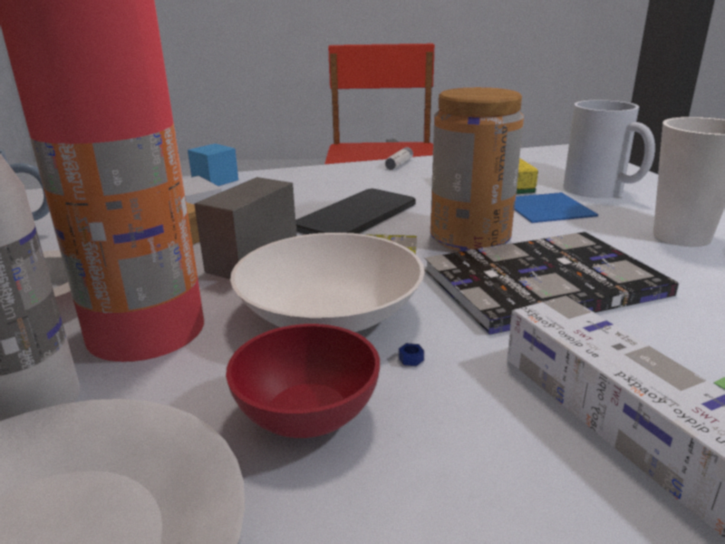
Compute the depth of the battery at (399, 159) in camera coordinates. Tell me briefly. Maybe 836 mm.
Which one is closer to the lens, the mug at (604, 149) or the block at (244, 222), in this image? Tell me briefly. The closer one is the block.
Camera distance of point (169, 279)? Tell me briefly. Its depth is about 405 mm.
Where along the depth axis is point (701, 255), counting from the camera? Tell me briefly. Looks like 559 mm.
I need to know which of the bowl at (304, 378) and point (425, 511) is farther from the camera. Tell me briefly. The bowl at (304, 378) is the more distant one.
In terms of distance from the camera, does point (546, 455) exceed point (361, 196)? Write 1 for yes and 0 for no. 0
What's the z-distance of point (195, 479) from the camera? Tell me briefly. Somewhere near 297 mm.
